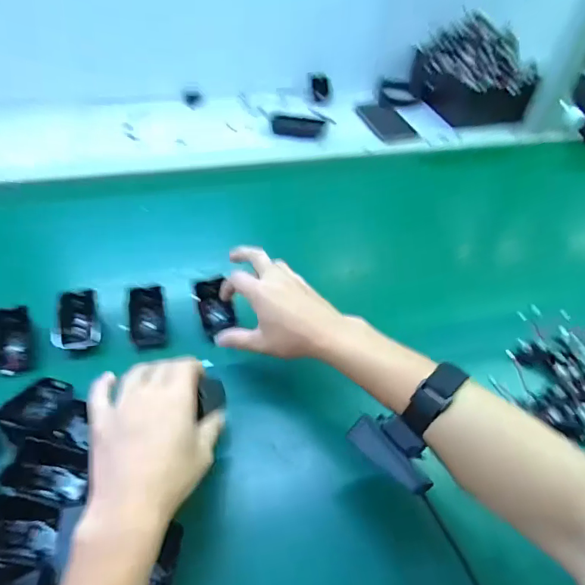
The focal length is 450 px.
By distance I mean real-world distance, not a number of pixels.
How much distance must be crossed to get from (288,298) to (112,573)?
0.246 metres

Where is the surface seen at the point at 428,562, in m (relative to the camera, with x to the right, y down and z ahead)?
(0.121, 0.240, 0.397)

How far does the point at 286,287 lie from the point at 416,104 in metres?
0.761

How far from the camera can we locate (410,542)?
1.345 ft

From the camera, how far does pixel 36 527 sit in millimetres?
383

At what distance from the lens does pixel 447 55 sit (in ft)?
3.067

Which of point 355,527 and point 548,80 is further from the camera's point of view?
point 548,80

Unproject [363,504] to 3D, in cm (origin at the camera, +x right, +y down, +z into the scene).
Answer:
(6.9, 20.9, 43.8)

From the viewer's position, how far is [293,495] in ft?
1.501

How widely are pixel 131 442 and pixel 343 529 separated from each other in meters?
0.245

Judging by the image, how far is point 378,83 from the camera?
3.326 feet

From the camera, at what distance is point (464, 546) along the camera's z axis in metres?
0.383

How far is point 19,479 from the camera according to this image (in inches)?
15.51

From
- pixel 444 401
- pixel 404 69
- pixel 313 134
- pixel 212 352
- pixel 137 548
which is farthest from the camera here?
pixel 404 69

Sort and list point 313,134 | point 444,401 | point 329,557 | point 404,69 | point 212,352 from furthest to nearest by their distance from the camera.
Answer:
point 404,69 → point 313,134 → point 212,352 → point 329,557 → point 444,401

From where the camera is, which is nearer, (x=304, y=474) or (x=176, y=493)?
(x=176, y=493)

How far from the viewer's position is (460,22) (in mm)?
951

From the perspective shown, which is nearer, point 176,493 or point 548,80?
point 176,493

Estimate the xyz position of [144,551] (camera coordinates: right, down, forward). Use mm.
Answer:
(-92, 161, 277)

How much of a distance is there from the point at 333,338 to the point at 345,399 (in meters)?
0.113

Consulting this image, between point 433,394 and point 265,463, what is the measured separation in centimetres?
21.2

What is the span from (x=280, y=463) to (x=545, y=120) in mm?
909

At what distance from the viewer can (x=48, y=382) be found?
0.460 m
